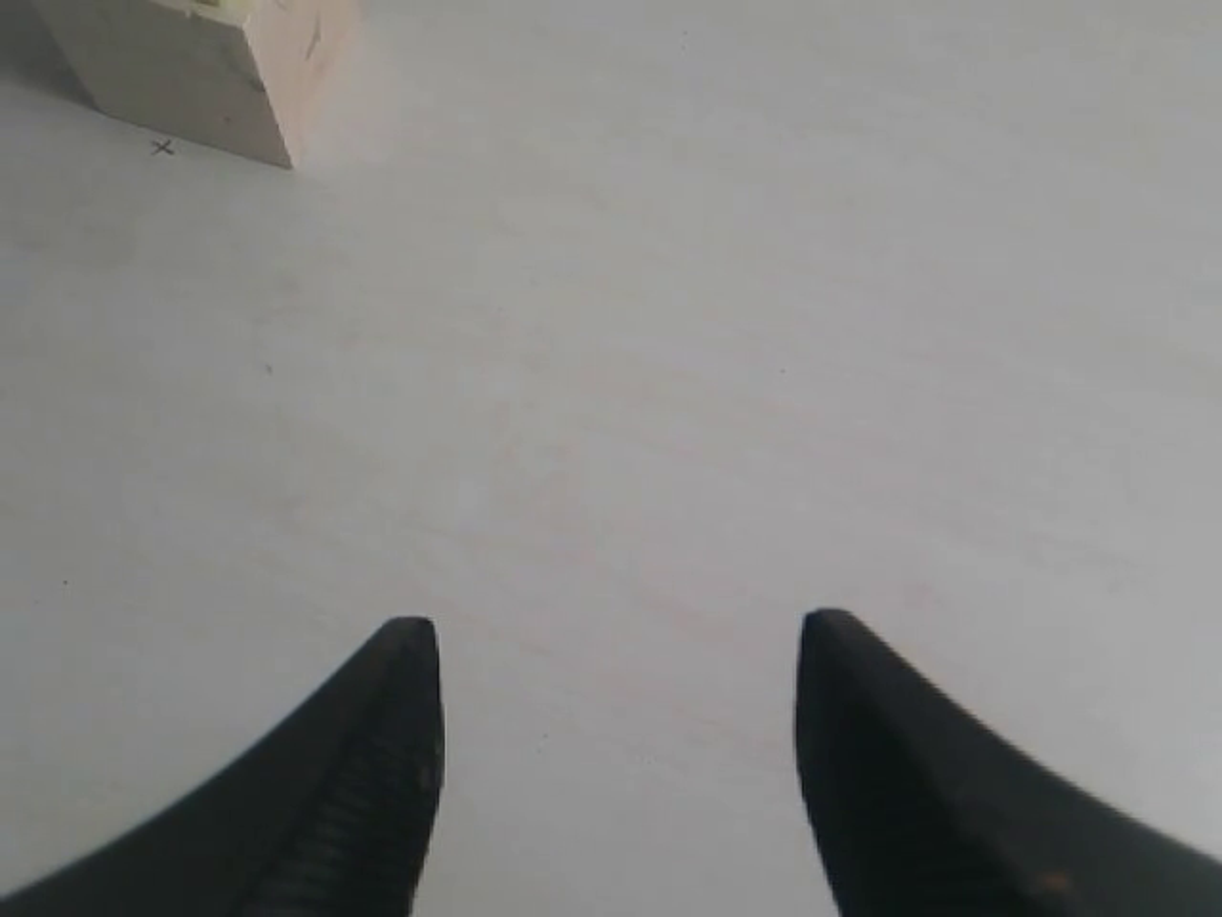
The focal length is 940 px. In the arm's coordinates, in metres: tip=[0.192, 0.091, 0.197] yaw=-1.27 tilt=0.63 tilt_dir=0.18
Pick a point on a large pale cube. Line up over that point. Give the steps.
Large pale cube: pixel (226, 75)
Going straight down, the gripper lands at: (540, 681)
Error right in the image: about -0.118 m
Error up in the image: about 0.202 m
Image right, in the arm's axes = (cos(yaw), sin(yaw)) = (cos(-1.27), sin(-1.27)) = (0.296, -0.955)
Image up, in the arm's axes = (-sin(yaw), cos(yaw)) = (0.955, 0.296)
Move = error right * image right + error up * image up = -0.118 * (0.296, -0.955) + 0.202 * (0.955, 0.296) = (0.158, 0.172) m
New position = tip + move = (0.192, 0.091) + (0.158, 0.172) = (0.350, 0.263) m
Distance to move = sqrt(0.158^2 + 0.172^2) = 0.234 m
Lined up before the move (within 0.02 m)? 0.234 >= 0.02, so no
